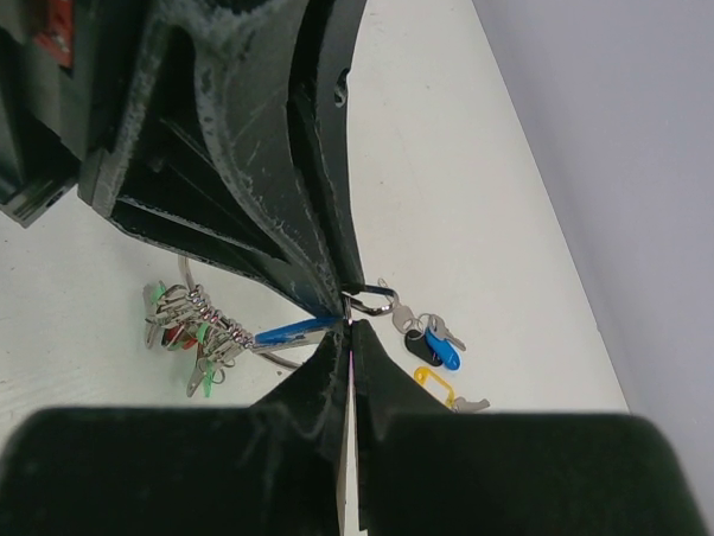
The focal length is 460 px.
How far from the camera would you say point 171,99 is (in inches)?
3.34

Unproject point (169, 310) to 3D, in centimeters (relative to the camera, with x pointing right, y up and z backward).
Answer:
(-11.7, -2.6, -28.6)

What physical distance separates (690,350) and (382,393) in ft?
2.08

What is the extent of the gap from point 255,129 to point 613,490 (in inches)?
2.91

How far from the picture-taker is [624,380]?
0.62 meters

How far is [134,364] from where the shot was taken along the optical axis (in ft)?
0.90

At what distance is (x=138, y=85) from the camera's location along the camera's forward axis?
7.1 centimetres

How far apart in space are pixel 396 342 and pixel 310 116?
1.040ft

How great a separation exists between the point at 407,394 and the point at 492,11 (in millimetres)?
732

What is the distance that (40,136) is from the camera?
0.341 feet

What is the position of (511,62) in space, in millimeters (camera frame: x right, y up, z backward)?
(223, 297, -667)

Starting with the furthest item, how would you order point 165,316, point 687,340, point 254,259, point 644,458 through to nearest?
point 687,340 > point 165,316 > point 254,259 > point 644,458

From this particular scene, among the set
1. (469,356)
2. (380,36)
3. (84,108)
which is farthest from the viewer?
(380,36)

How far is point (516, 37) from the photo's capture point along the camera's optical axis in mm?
655

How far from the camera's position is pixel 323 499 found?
5.7cm

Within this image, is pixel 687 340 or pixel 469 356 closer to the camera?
pixel 469 356

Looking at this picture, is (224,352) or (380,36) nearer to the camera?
(224,352)

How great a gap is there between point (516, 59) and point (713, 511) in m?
0.65

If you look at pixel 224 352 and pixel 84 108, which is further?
pixel 224 352

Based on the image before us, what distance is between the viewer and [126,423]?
3.4cm

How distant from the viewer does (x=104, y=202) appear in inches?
4.69

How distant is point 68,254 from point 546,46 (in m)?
0.63

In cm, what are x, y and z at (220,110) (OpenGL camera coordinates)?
(-2.0, 2.3, -6.7)
